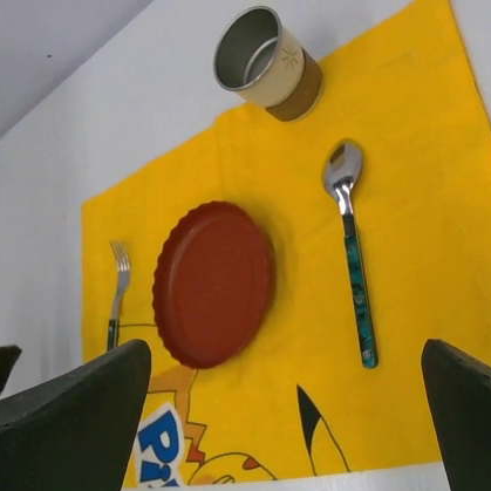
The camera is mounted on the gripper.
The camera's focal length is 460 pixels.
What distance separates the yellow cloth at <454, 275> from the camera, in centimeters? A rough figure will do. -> about 35cm
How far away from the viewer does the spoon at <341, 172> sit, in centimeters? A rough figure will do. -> about 42cm
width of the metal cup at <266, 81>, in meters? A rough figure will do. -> about 0.07m
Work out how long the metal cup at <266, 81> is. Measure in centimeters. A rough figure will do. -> about 10cm
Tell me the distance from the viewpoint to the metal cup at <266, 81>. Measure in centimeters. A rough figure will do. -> about 40cm
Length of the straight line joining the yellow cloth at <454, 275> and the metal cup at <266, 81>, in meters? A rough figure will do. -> about 0.23m
